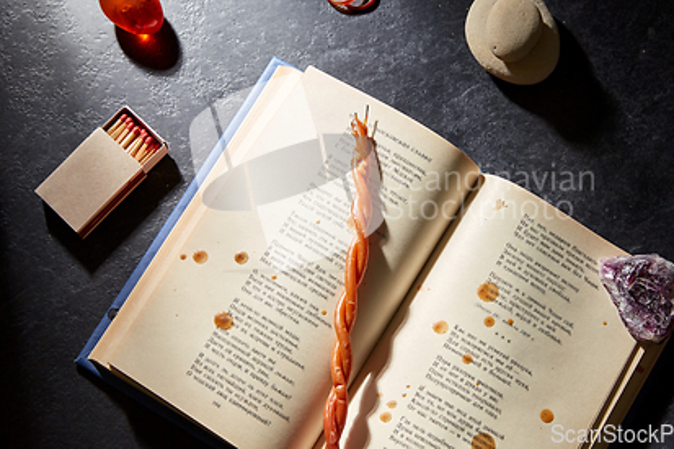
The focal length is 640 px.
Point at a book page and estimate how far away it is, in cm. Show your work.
Location: (281, 265)
Edges: (173, 405), (395, 111)
Span in the image = sqrt((395 - 173)^2 + (405 - 111)^2) = 368 px
Physical span: about 19.3 cm
Depth = focal length * physical span / span in the image = 640 * 19.3 / 368 = 33.6 cm
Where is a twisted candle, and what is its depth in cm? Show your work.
Location: (353, 286)
Edges: (333, 446), (366, 113)
Span in the image = sqrt((366 - 333)^2 + (446 - 113)^2) = 335 px
Physical span: about 16.7 cm
Depth = focal length * physical span / span in the image = 640 * 16.7 / 335 = 31.9 cm
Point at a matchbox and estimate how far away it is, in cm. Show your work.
Location: (101, 170)
Edges: (57, 213), (147, 126)
Span in the image = sqrt((147 - 57)^2 + (213 - 126)^2) = 125 px
Physical span: about 6.9 cm
Depth = focal length * physical span / span in the image = 640 * 6.9 / 125 = 35.3 cm
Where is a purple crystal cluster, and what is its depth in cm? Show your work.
Location: (643, 293)
Edges: (622, 257), (668, 333)
Span in the image = sqrt((668 - 622)^2 + (333 - 257)^2) = 89 px
Physical span: about 4.6 cm
Depth = focal length * physical span / span in the image = 640 * 4.6 / 89 = 33.1 cm
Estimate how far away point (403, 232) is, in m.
0.337
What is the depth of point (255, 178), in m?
0.345
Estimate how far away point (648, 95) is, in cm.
37.9
